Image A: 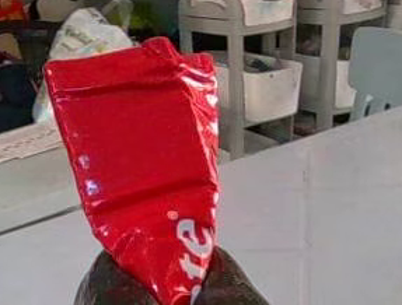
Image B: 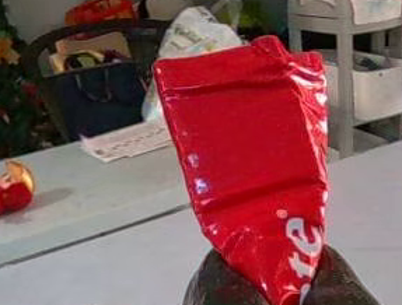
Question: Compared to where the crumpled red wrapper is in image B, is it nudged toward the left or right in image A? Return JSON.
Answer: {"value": "left"}

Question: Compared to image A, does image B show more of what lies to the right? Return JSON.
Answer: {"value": "no"}

